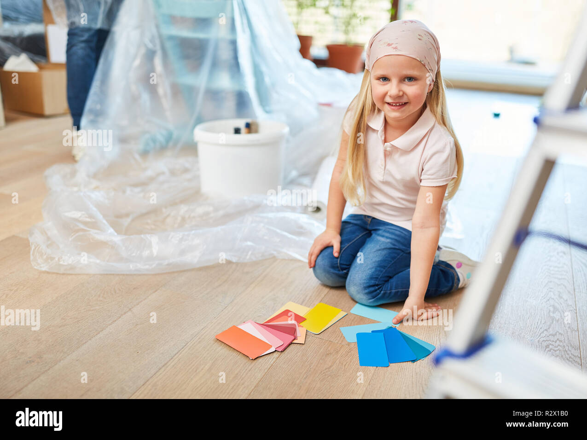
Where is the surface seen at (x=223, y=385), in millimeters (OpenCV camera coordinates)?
(-119, 285, 863)

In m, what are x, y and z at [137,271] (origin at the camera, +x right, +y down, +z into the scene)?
(-0.37, 0.12, 1.21)

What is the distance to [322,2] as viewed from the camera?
363 centimetres

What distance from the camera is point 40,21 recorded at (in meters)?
2.81

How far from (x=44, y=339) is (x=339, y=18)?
3333mm

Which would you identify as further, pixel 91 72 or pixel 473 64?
pixel 473 64

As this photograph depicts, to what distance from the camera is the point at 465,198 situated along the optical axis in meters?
1.77

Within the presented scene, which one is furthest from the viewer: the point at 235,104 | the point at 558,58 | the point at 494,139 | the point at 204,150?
the point at 558,58

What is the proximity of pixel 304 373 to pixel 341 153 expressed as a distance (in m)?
0.53

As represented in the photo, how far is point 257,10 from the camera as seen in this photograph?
188 centimetres

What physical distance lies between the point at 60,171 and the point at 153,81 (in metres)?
0.48

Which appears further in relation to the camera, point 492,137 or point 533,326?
point 492,137

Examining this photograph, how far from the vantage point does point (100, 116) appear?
1808 mm

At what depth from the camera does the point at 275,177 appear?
5.46ft

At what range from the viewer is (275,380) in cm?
88

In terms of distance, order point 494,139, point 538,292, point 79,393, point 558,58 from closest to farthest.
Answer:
point 79,393
point 538,292
point 494,139
point 558,58

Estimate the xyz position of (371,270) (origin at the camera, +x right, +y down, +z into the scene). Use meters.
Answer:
(0.17, 0.11, 1.11)

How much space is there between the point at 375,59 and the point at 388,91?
7 centimetres

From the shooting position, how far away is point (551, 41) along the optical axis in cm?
402

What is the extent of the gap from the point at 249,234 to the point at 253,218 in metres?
0.06

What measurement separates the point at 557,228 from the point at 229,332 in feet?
3.61

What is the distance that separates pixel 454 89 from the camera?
3983 millimetres

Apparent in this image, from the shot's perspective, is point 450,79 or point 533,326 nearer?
point 533,326
